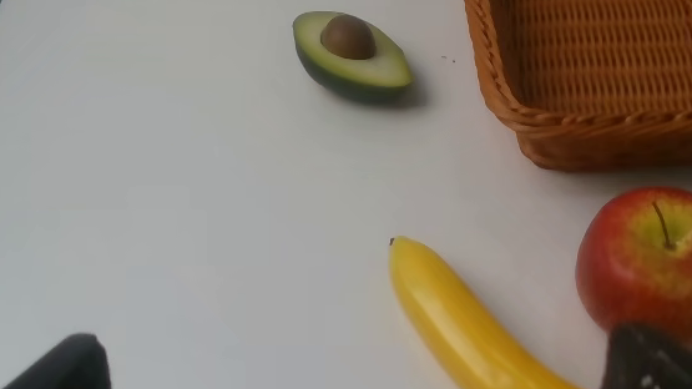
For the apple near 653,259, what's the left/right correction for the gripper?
Right 15 cm.
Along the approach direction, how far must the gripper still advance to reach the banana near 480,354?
~20 cm.
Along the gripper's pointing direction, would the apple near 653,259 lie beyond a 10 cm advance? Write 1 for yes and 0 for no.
1
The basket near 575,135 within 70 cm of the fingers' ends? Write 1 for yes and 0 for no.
1
